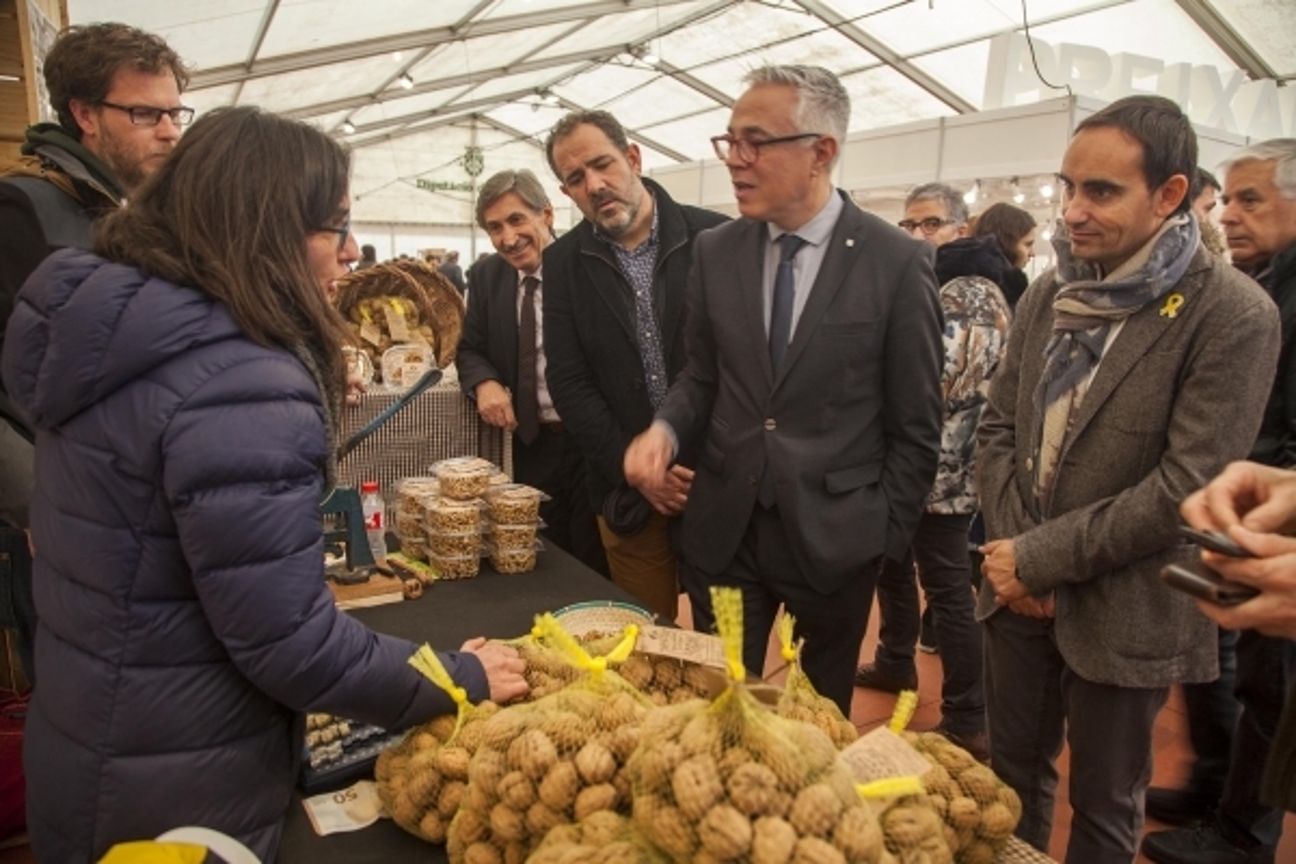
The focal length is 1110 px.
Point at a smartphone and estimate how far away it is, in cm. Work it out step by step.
Location: (1206, 584)
Endpoints: (1163, 571), (1256, 595)
Size in pixels = sqrt((1256 - 1163)**2 + (595 - 571)**2) = 96 px
True size ~ 11.2 cm
Distance from the camera = focal length * true size / size in pixels = 1110 * 11.2 / 96 = 129.5 cm
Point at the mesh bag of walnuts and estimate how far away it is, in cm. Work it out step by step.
Location: (433, 761)
Endpoints: (411, 832), (452, 681)
Size in pixels = sqrt((452 - 411)**2 + (832 - 681)**2) = 156 px
True size ~ 19.9 cm
Distance from the camera = focal length * true size / size in pixels = 1110 * 19.9 / 156 = 141.6 cm
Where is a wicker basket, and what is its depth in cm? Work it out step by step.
Location: (417, 292)
Endpoints: (340, 279), (463, 322)
Size in pixels = sqrt((463 - 340)**2 + (322 - 279)**2) = 130 px
True size ~ 35.2 cm
Distance from the camera = focal length * true size / size in pixels = 1110 * 35.2 / 130 = 300.6 cm
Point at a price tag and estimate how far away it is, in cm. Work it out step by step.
Location: (681, 644)
Endpoints: (640, 636), (722, 653)
Size in pixels = sqrt((722 - 640)**2 + (653 - 636)**2) = 84 px
True size ~ 11.4 cm
Distance from the camera = focal length * true size / size in pixels = 1110 * 11.4 / 84 = 150.6 cm
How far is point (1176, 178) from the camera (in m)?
1.816
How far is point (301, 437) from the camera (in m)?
1.328
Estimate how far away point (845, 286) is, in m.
2.083
